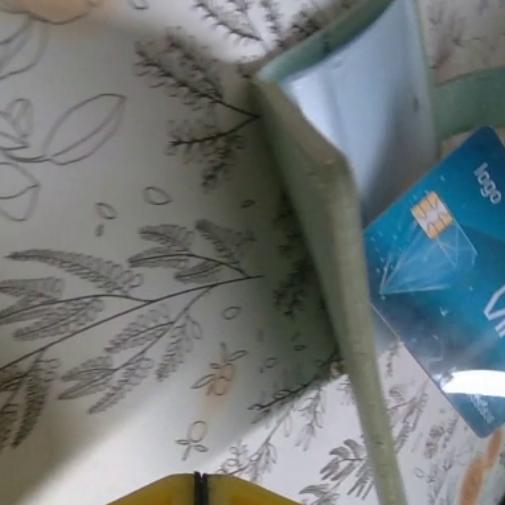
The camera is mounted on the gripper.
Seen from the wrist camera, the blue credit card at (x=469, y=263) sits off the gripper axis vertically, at 2.0cm up.
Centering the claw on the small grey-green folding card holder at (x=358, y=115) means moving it 4.7cm right and 5.8cm up.
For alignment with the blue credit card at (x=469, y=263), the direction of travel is right.
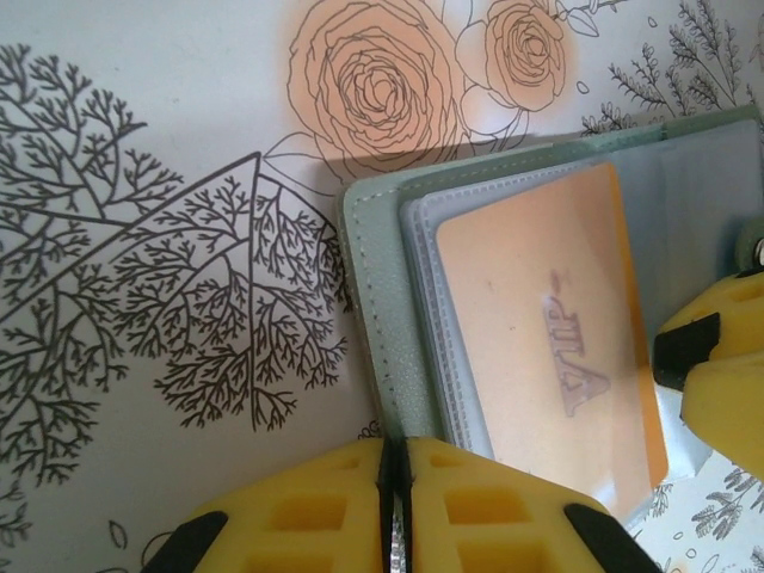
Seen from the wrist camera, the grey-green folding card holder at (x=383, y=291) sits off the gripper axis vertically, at 3.3cm up.
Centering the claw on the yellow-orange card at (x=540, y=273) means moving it 3.0cm right and 3.2cm up.
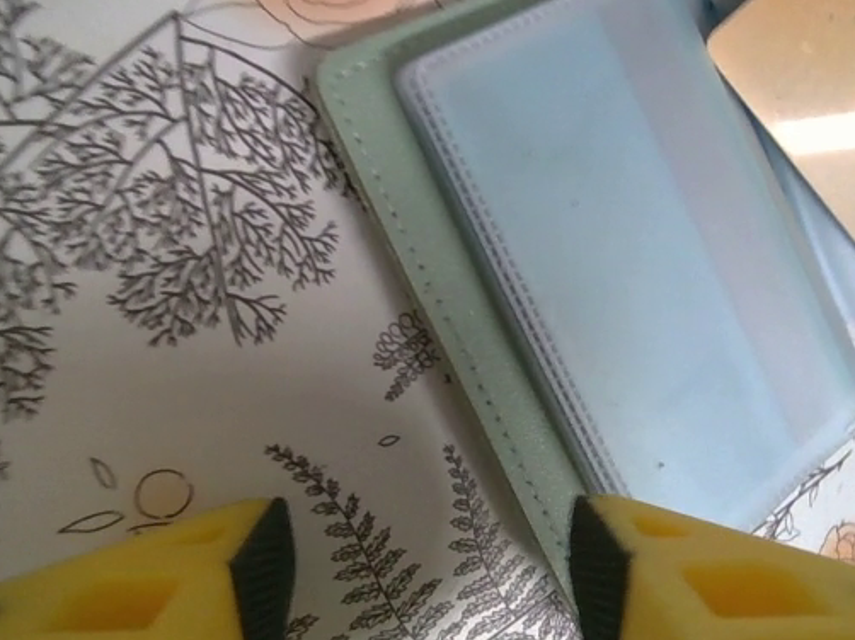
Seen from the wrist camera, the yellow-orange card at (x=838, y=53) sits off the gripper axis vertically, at 5.8cm up.
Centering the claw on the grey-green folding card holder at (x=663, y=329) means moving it 4.2cm right and 1.2cm up.
